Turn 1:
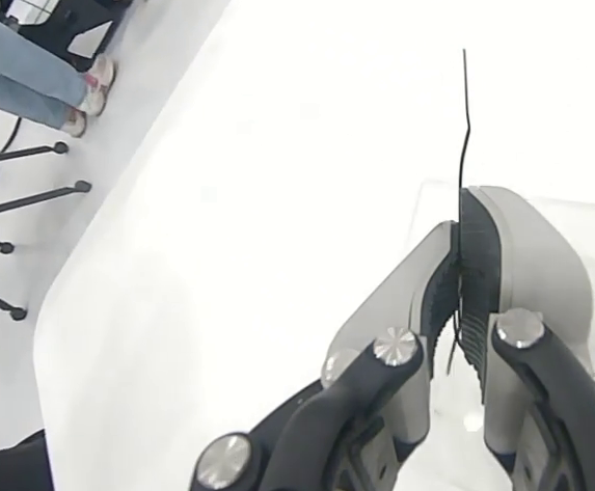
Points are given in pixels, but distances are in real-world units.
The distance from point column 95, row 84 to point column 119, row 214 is 237.6 centimeters.
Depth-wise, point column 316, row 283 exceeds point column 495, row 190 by 15.2 centimeters.
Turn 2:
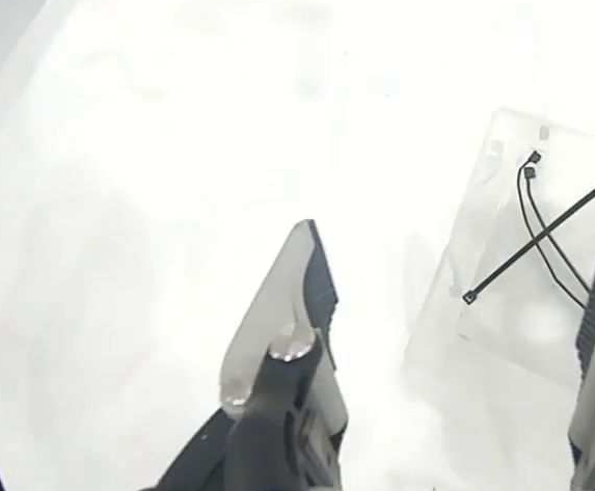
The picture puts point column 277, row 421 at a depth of 8.2 centimeters.
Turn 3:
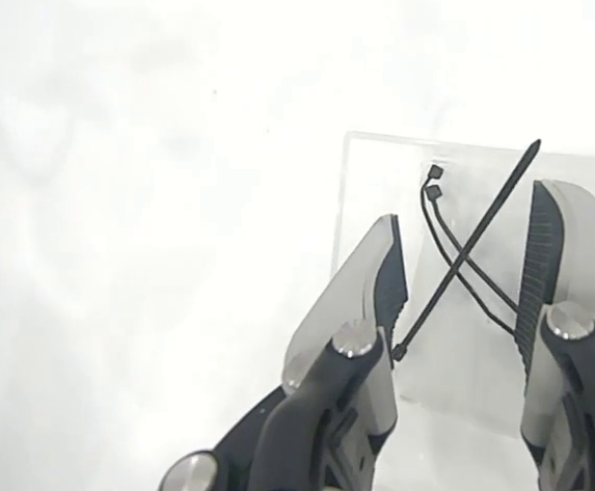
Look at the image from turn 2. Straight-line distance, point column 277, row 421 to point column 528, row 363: 12.8 centimeters.
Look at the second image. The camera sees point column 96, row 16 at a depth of 33.5 centimeters.
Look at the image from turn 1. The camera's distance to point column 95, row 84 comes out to 257.9 centimeters.
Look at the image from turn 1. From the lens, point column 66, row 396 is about 43.7 centimeters away.
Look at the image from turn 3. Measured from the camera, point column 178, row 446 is 24.3 centimeters away.
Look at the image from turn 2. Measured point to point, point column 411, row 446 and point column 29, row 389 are 25.0 centimeters apart.
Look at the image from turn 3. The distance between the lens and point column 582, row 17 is 11.7 centimeters.
